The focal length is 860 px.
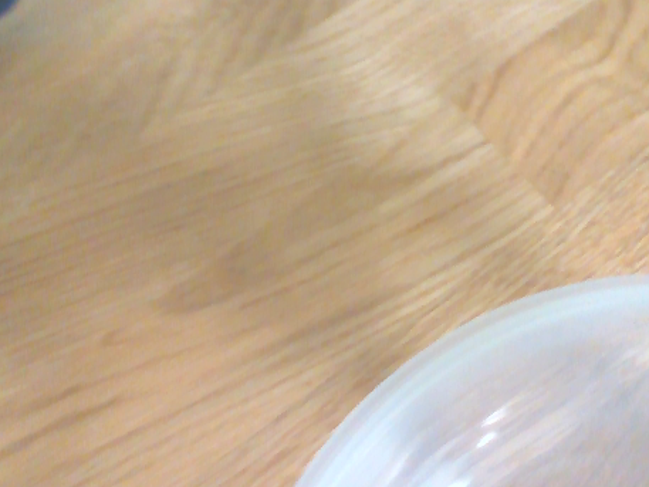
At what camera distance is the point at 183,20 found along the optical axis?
0.938ft

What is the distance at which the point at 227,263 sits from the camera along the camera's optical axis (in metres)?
0.25

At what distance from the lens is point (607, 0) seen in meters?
0.28

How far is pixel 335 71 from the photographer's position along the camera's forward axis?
274 mm

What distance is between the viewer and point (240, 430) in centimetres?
23.3

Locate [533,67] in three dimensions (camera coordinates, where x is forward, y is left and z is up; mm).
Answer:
(270, -66, 56)

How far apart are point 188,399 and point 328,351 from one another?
0.132 ft

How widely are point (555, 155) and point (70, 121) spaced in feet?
0.50

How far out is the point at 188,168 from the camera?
0.27 m

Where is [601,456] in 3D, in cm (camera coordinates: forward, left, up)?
(21.6, -6.9, -5.3)

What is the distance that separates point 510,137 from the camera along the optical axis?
261 millimetres

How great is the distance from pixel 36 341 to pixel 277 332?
0.07 metres

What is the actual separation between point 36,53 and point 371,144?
0.378ft

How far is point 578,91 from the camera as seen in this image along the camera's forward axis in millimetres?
265

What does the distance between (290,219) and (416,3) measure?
8.7 cm

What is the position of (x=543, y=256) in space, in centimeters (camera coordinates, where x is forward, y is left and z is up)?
(24.6, -6.3, -0.4)

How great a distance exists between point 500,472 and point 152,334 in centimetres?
10.1

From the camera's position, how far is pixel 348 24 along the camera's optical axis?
0.28 metres
